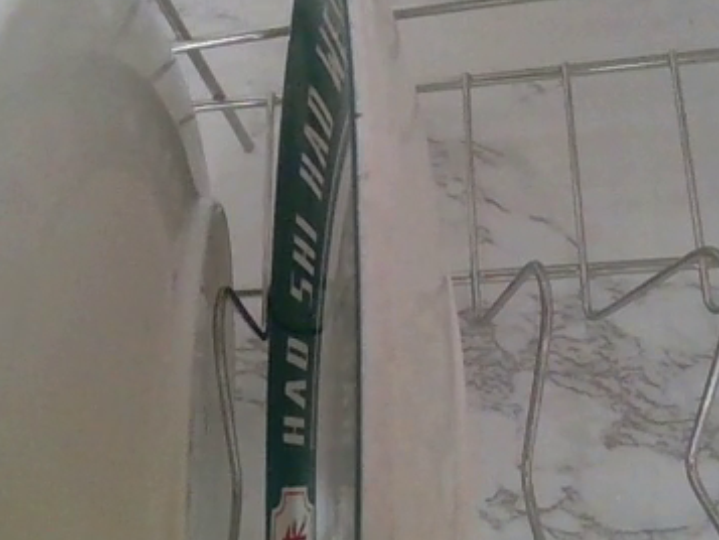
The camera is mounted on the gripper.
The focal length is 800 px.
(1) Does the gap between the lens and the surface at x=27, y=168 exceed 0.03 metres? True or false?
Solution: True.
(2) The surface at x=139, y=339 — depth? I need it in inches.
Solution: Looking through the camera, the surface at x=139, y=339 is about 4 inches away.
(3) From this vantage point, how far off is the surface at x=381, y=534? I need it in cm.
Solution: The camera sees the surface at x=381, y=534 at a depth of 6 centimetres.
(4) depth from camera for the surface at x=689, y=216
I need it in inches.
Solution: The surface at x=689, y=216 appears at a camera distance of 9 inches.
